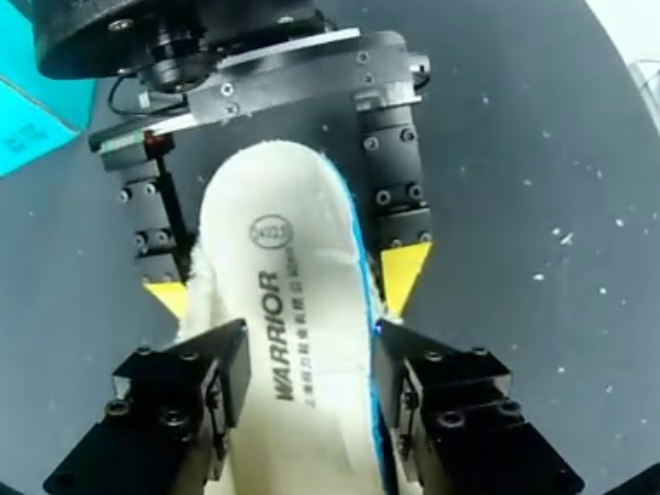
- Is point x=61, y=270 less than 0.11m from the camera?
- No.
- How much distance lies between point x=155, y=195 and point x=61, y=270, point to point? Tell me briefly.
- Roughly 0.135m in a straight line.
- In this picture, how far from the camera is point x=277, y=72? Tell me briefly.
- Close to 0.104m.
